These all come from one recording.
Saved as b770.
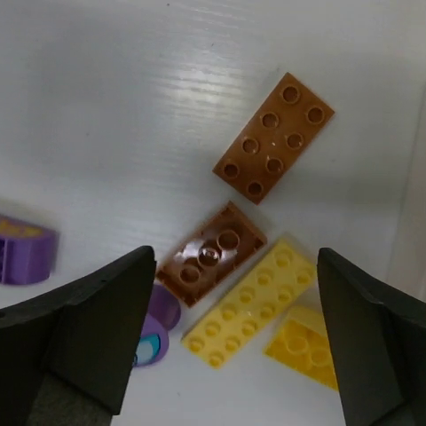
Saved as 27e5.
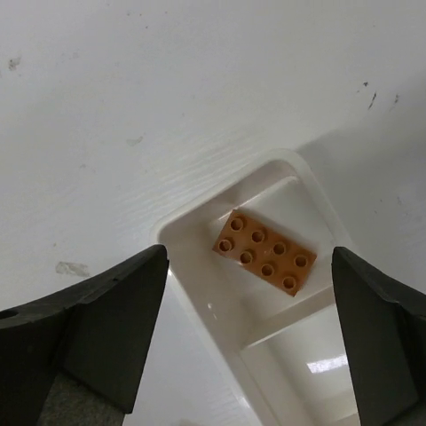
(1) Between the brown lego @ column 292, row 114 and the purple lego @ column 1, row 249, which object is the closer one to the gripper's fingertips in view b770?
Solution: The brown lego
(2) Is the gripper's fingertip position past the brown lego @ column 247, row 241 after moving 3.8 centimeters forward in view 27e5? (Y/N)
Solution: N
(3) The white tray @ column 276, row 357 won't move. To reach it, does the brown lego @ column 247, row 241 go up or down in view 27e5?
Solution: Down
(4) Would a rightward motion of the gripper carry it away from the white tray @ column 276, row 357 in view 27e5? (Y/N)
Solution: N
